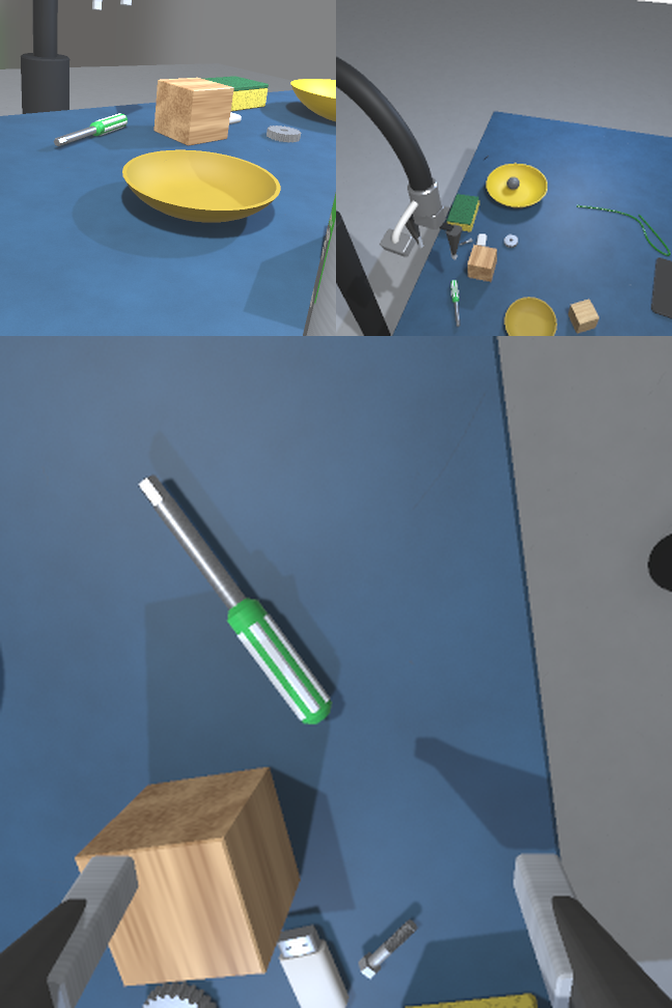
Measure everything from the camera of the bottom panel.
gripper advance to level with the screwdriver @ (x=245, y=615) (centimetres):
12.1
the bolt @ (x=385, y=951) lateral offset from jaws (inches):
right 0.6
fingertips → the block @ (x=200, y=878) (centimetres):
10.8
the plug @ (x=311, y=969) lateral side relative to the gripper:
left
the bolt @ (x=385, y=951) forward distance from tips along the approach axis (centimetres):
10.9
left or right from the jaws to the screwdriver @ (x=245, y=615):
left
